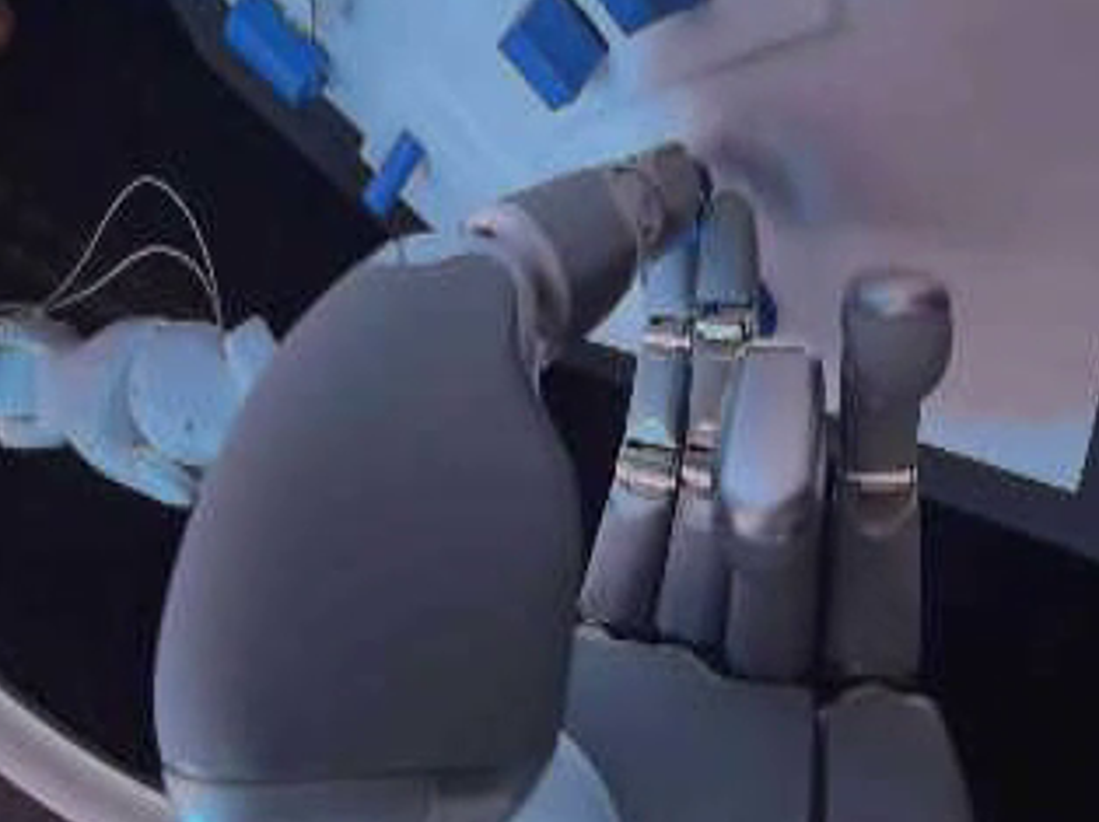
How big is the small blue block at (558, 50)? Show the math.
True size ≈ 2.1 cm
Opposite edges: (523, 7), (585, 83)
Size in the image = √((585 - 523)² + (83 - 7)²) = 98 px
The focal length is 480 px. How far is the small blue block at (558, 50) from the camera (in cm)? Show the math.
Distance from the camera = focal length × true size / size in the image = 480 × 2.1 / 98 = 10.3 cm
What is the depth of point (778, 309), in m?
0.168
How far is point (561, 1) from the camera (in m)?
0.103
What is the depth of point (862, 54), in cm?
7.6
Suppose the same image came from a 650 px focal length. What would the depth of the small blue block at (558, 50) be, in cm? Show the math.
Distance from the camera = focal length × true size / size in the image = 650 × 2.1 / 98 = 13.9 cm
